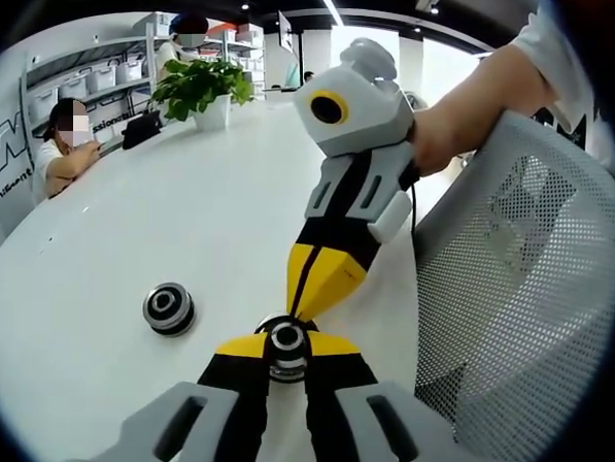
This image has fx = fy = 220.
Question: How far back from the lens is the spot at pixel <414, 85>?
Answer: Looking through the camera, the spot at pixel <414, 85> is about 3.814 meters away.

Question: Are the camera and the small metal wheel at pixel <286, 339> separated by more than 0.093 meters?
Answer: Yes

